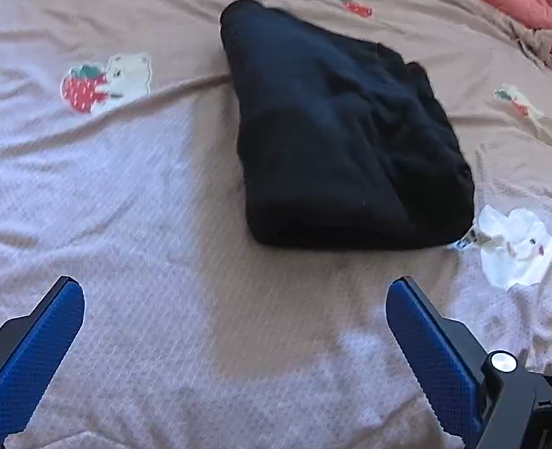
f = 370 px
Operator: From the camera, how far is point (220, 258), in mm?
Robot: Roughly 246 mm.
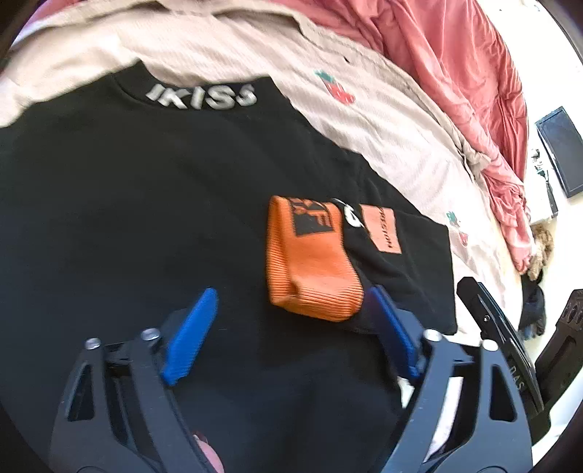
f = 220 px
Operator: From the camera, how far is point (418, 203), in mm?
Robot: Roughly 263 mm.
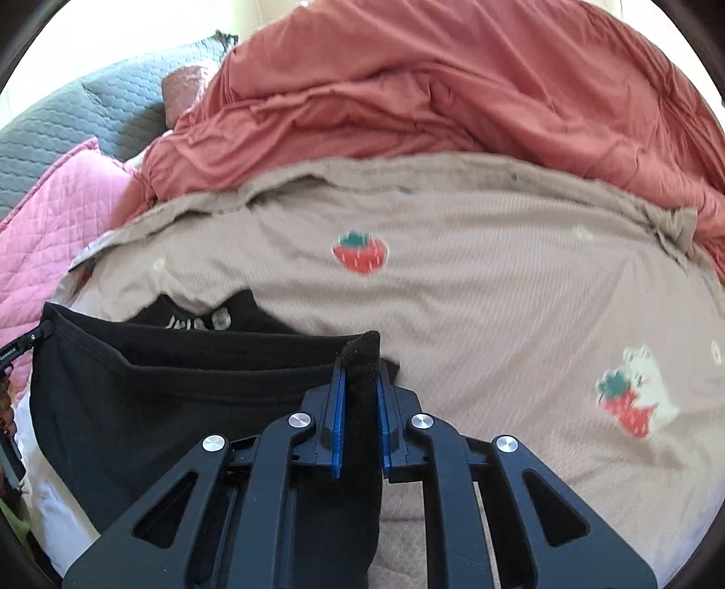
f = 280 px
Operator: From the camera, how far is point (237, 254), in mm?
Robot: Roughly 312 mm.
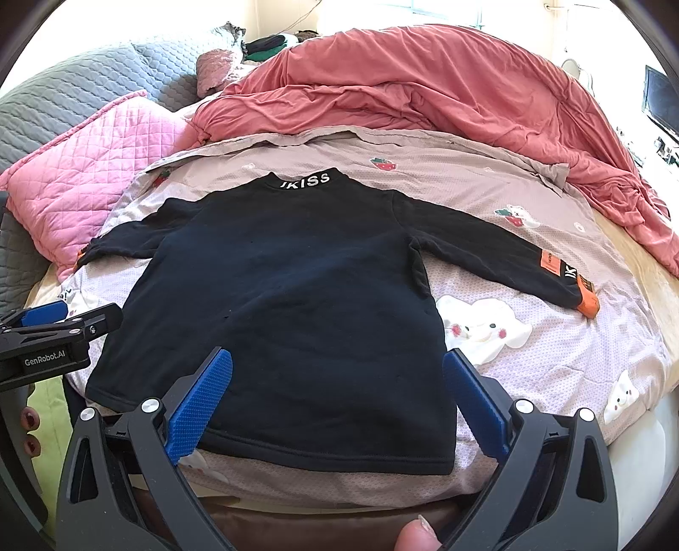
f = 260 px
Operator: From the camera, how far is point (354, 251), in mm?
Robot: Roughly 342 mm.
